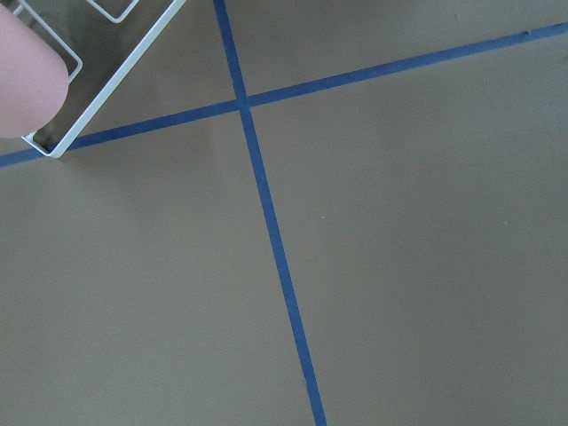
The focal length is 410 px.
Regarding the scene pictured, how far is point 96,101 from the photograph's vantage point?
0.353 metres

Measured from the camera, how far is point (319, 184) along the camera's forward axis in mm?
368

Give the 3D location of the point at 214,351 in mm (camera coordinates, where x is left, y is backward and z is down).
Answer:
(62, -363, 120)

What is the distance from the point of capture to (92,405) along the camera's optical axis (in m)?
0.360

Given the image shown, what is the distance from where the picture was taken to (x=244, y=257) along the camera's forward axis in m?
0.365

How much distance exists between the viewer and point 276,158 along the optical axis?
1.204 ft

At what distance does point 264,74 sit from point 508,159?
0.763 feet

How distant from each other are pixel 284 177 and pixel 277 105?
0.065 m

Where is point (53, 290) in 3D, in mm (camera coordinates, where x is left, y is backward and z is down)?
(202, -360, 66)

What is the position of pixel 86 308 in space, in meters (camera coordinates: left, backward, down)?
(0.173, -0.361, 0.081)

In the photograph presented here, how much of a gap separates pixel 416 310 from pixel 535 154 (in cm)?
17.7

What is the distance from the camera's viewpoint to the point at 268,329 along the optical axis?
36.5cm

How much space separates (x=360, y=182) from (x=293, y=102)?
9.3 cm

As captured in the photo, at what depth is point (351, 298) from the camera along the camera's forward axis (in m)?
0.367

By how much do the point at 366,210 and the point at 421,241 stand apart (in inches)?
2.20

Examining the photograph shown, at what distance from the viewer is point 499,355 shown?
1.214ft

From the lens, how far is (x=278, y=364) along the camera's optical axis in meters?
0.365

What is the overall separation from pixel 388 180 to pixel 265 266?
134 millimetres
